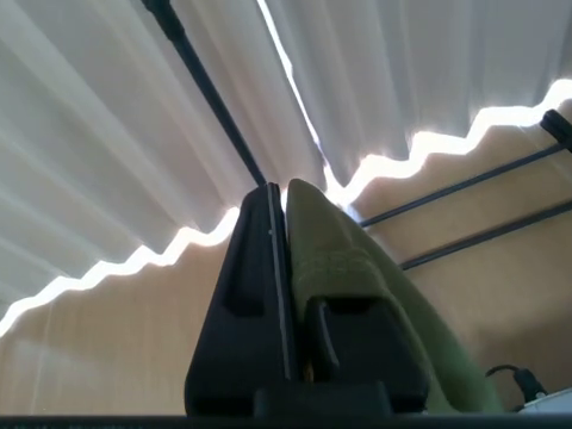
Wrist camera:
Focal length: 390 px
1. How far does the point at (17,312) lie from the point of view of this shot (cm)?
140.3cm
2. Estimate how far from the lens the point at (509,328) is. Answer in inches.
35.1in
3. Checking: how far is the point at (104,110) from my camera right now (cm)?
84.7cm
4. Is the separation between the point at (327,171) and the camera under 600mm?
nope
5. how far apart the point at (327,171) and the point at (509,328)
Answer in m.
0.592m
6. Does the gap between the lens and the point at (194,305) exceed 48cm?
yep
